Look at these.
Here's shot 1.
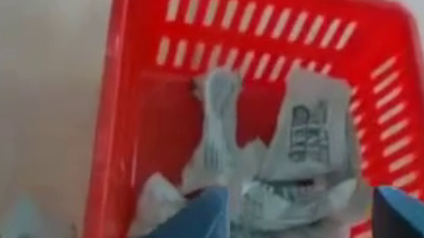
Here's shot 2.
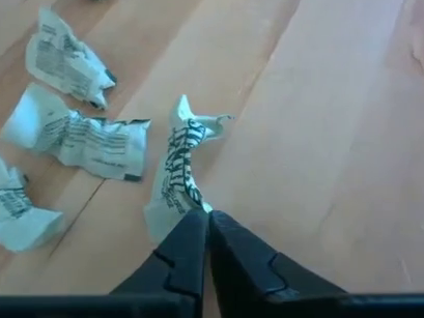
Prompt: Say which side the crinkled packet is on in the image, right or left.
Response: left

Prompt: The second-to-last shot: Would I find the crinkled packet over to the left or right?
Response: right

